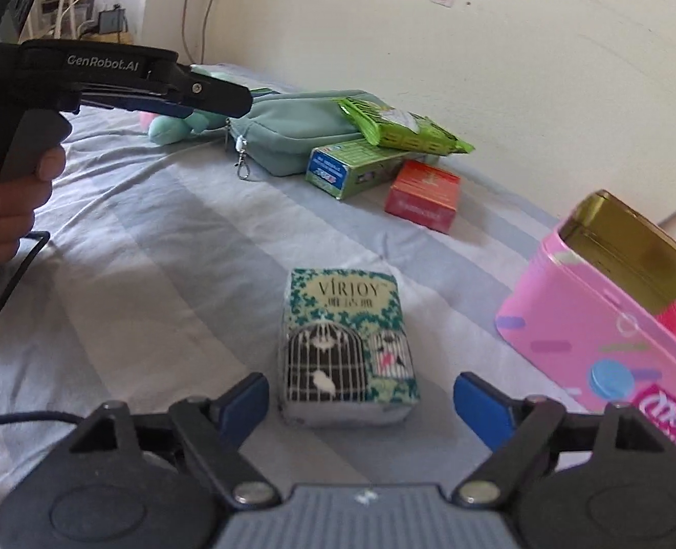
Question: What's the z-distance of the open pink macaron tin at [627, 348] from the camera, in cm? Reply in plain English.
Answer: From the viewpoint of this photo, the open pink macaron tin at [627, 348] is 15.9 cm away.

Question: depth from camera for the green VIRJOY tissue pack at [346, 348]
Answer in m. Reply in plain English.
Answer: In camera coordinates, the green VIRJOY tissue pack at [346, 348] has a depth of 0.155 m.

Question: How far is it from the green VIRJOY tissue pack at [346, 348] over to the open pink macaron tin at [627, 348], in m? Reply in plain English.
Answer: From the green VIRJOY tissue pack at [346, 348] to the open pink macaron tin at [627, 348] it is 0.152 m.

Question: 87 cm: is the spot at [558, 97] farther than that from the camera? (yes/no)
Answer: no

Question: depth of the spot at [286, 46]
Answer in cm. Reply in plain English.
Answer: Along the camera's viewing axis, the spot at [286, 46] is 58.6 cm out.

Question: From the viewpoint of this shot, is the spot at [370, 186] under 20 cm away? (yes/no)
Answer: no

